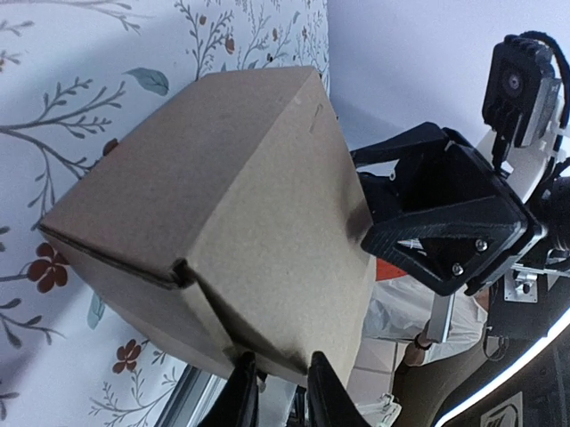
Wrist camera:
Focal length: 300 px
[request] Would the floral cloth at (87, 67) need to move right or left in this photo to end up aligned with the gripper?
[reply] right
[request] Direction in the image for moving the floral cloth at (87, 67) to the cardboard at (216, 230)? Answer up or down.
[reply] down
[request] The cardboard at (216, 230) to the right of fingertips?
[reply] No
